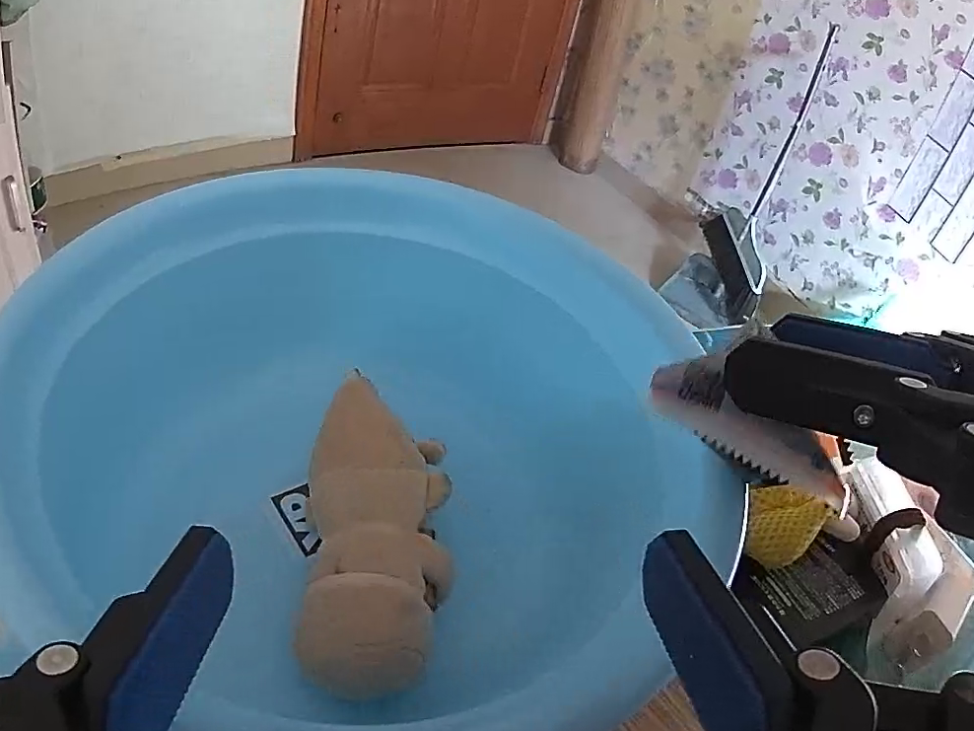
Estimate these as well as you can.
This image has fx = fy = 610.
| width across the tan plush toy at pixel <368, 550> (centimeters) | 3.9 |
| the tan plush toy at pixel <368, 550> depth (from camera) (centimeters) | 17.4 |
